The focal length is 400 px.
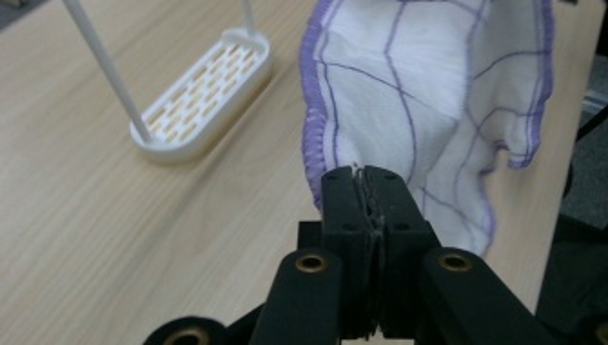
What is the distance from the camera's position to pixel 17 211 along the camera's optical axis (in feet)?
1.083

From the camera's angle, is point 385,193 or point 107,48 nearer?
point 385,193

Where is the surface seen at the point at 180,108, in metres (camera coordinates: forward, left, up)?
(0.371, 0.114, 0.060)

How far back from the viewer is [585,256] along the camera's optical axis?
37.8 centimetres

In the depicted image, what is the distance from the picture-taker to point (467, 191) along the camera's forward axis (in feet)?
0.591

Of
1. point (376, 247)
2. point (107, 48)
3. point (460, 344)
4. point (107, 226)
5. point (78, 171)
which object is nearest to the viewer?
point (460, 344)

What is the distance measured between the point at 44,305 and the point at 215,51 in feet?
0.870

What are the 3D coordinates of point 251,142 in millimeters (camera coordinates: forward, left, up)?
(363, 47, 27)

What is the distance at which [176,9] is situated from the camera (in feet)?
1.546

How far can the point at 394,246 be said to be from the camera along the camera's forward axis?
0.240 ft

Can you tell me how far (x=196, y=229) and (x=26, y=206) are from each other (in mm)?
144

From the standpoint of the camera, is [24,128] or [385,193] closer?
[385,193]

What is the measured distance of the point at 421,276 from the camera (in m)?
0.067

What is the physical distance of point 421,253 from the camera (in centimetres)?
7.3

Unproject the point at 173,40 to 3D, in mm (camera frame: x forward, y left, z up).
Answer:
(441, 143, 145)

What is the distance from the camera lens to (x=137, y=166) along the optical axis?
0.352 m

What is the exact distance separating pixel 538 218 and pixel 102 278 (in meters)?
0.344

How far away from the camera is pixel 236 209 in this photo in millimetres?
327

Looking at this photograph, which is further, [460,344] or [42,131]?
[42,131]

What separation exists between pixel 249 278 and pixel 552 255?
30.8 cm

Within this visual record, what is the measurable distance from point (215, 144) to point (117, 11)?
0.240m

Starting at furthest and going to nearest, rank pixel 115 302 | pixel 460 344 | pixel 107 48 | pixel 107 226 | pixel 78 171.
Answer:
pixel 107 48 → pixel 78 171 → pixel 107 226 → pixel 115 302 → pixel 460 344

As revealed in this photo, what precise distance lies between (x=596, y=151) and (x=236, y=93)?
100.4cm
